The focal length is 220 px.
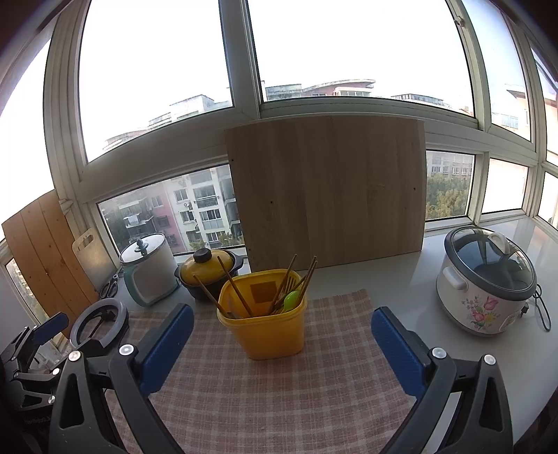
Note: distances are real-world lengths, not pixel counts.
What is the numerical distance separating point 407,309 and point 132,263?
710mm

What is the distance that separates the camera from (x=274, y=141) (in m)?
0.479

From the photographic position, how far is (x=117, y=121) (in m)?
0.457

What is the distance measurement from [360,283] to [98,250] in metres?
0.935

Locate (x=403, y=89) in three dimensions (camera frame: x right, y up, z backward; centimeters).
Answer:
(39.9, 49.7, -47.8)

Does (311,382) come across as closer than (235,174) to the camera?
Yes

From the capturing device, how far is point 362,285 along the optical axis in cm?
52.4

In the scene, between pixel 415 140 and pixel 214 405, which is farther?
pixel 415 140

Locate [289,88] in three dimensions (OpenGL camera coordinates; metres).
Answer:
(0.025, 0.434, -0.495)

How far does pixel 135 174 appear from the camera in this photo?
519 millimetres

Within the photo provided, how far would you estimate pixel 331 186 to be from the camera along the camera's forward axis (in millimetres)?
525

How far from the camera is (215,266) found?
20.56 inches

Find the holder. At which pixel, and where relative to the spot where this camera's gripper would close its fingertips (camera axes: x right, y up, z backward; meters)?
(267,328), offset (-0.022, -0.096, -0.181)

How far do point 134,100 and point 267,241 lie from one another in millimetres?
621

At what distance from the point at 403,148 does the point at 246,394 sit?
68.9 centimetres

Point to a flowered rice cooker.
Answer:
[485, 279]

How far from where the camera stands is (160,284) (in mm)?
547

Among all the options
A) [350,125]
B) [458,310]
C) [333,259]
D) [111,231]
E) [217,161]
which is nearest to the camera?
[458,310]

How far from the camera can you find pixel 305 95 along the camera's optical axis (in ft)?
1.660
